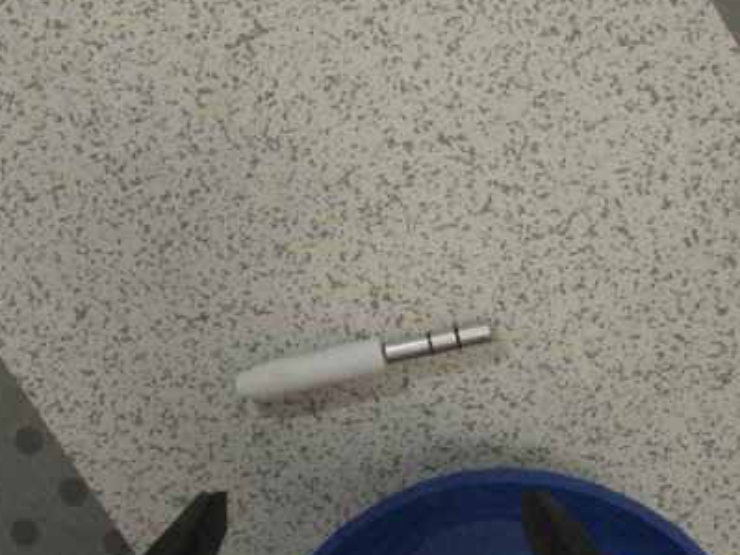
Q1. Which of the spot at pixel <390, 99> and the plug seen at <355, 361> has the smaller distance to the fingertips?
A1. plug seen at <355, 361>

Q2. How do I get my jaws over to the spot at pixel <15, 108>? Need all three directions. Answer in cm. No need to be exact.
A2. 10 left; 7 up; 8 forward

